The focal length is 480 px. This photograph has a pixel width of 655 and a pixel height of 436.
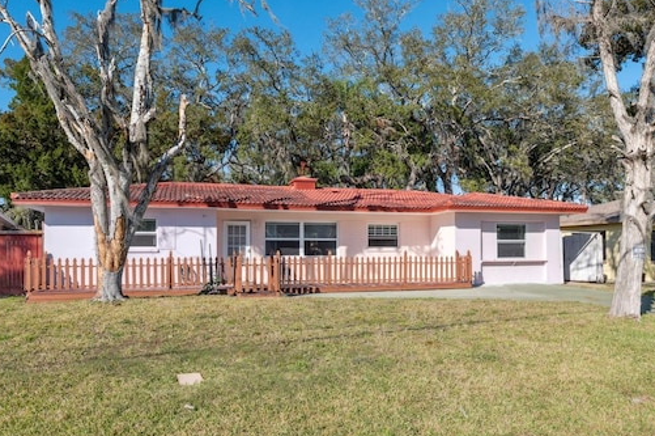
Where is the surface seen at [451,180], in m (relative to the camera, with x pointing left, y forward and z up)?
(-7.08, 27.82, 2.14)

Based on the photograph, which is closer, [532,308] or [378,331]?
[378,331]

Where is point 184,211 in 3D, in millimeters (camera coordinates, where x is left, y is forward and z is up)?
(4077, 13730, 178)

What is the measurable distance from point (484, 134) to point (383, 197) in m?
12.1

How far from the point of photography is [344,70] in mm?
27570

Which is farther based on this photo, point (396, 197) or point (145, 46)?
point (396, 197)

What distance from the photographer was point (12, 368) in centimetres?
535

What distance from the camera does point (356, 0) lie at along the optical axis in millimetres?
28784

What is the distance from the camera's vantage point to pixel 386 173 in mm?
25040

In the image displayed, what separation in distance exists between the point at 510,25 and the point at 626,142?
770 inches

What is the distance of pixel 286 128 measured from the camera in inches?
1017

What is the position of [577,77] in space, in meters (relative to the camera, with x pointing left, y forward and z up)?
(-11.72, 23.24, 6.54)

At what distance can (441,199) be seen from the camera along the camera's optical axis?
16.6 meters

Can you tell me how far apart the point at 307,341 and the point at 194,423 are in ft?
10.4

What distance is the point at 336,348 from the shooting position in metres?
6.47

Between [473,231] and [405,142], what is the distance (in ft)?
36.9

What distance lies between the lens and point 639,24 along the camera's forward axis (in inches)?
408

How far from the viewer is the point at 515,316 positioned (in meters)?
9.25

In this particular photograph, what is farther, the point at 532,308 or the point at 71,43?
the point at 71,43

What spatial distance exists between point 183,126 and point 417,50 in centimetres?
1728

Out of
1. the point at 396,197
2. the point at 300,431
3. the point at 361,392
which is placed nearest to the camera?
the point at 300,431

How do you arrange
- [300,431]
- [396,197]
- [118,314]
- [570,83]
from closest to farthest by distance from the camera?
[300,431] < [118,314] < [396,197] < [570,83]

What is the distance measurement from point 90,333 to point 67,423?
3.77m
